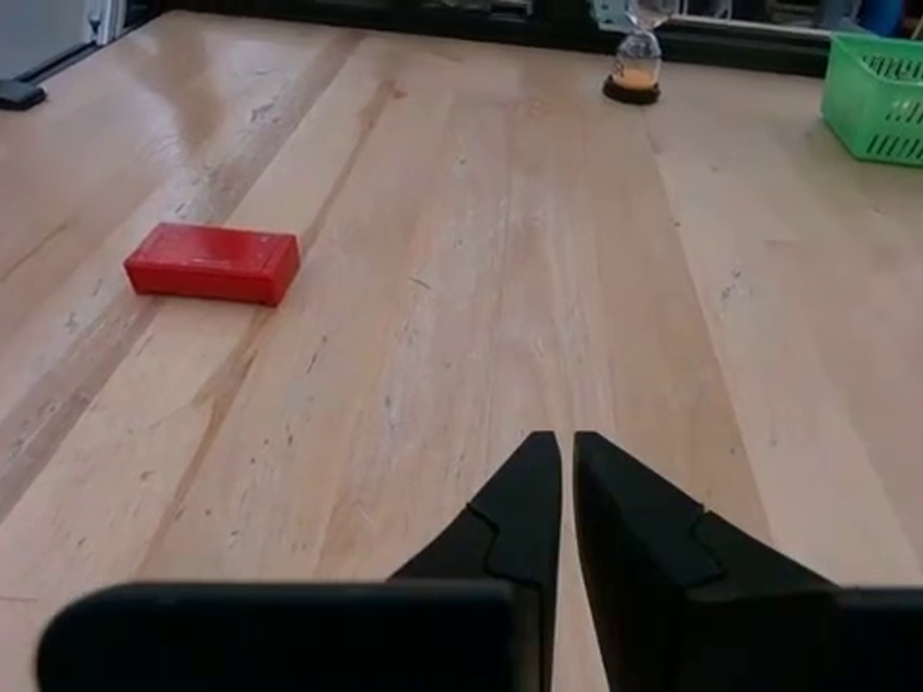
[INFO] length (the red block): 6.6 cm
